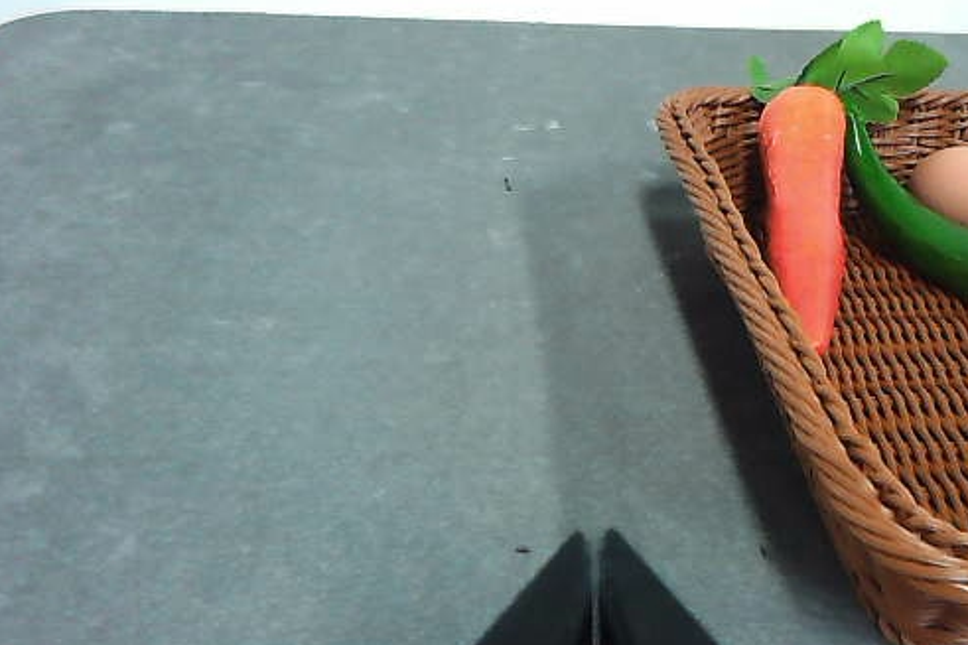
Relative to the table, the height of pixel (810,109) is 7.2 cm.
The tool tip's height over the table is 11.5 cm.
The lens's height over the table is 21.1 cm.
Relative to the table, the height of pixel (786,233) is 4.5 cm.
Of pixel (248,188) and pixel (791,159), pixel (791,159) is higher.
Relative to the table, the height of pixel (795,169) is 5.8 cm.
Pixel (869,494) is 6.5 cm above the table.
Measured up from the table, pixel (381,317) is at 0.0 cm.
